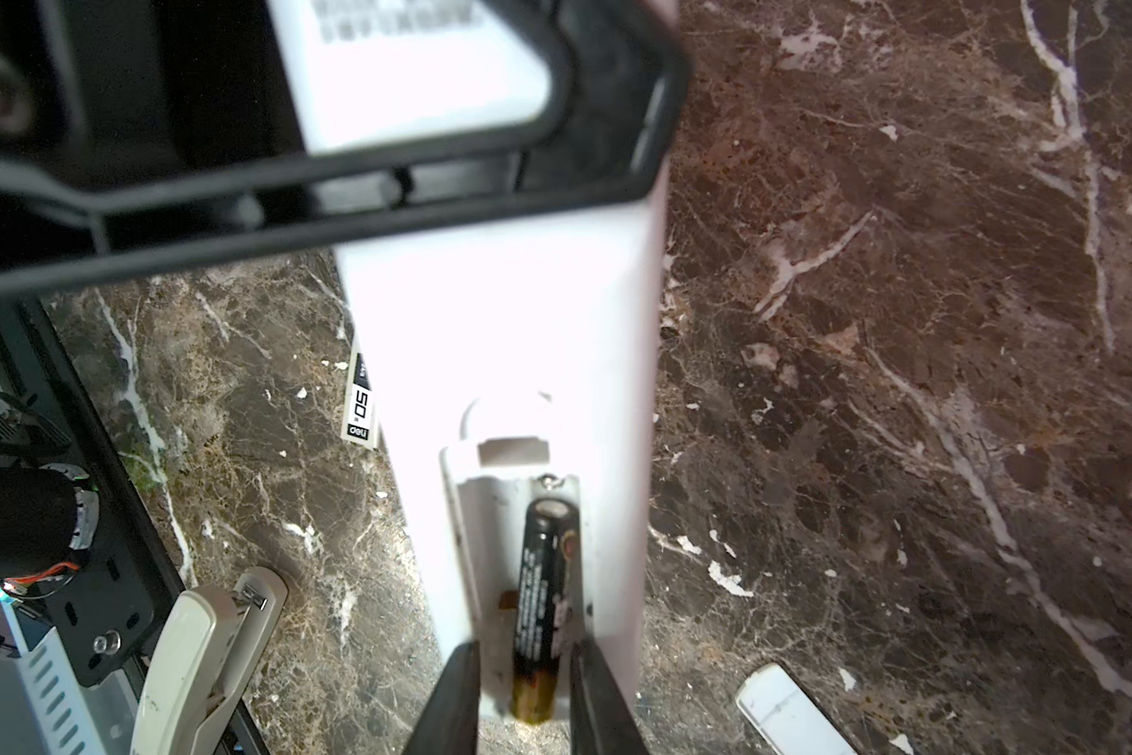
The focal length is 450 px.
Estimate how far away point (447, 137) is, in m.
0.051
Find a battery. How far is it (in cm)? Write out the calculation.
Location: (551, 528)
Opposite edges: (529, 723), (555, 498)
Size in the image = sqrt((555 - 529)^2 + (723 - 498)^2) = 226 px
Physical size ≈ 4.5 cm
Depth = focal length * physical size / size in the image = 450 * 4.5 / 226 = 9.0 cm
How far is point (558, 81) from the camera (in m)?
0.047
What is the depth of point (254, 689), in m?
0.258
